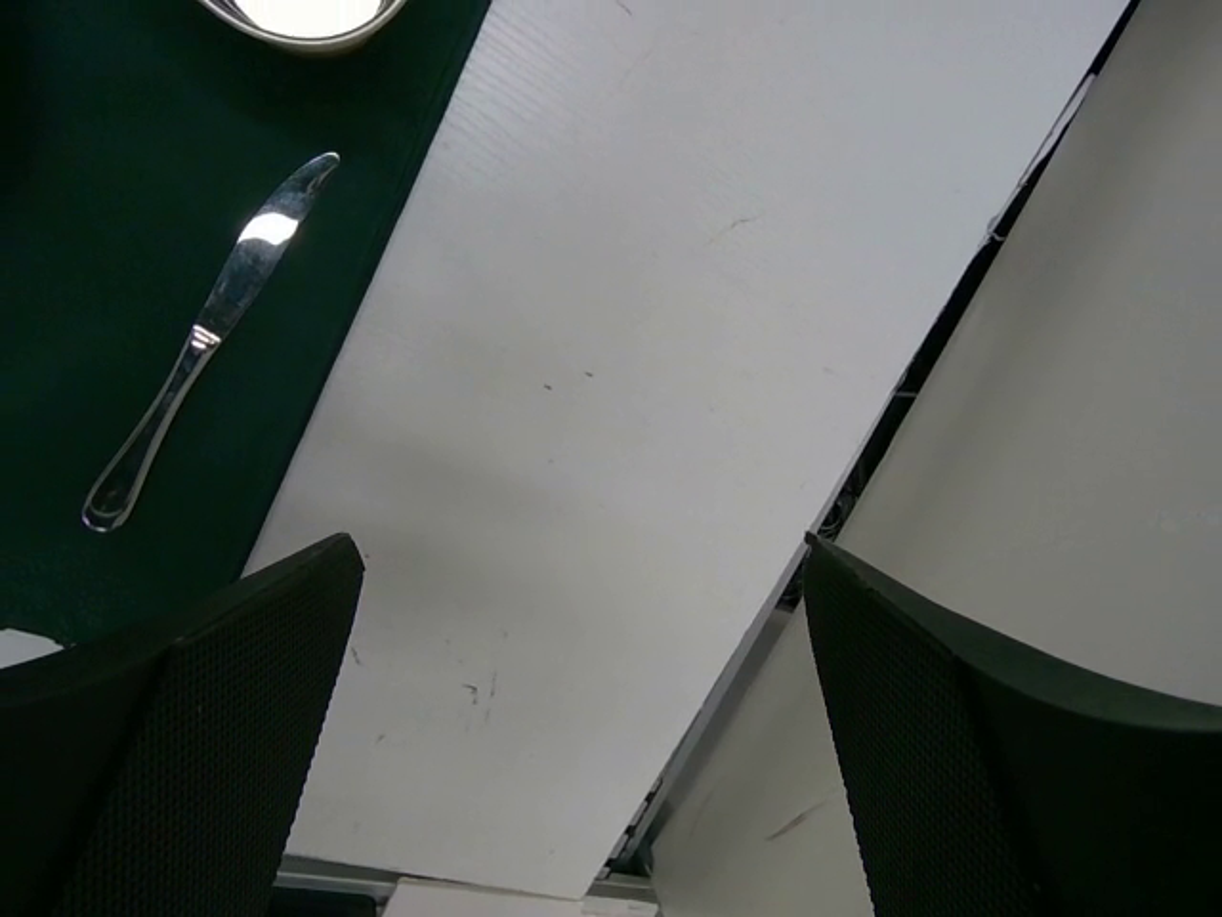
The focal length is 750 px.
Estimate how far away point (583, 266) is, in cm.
35.9
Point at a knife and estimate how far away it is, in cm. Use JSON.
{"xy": [264, 237], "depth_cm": 30.5}
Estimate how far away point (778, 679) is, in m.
0.525
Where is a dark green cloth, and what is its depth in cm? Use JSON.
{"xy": [155, 125], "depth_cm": 28.0}
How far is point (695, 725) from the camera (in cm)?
50.7
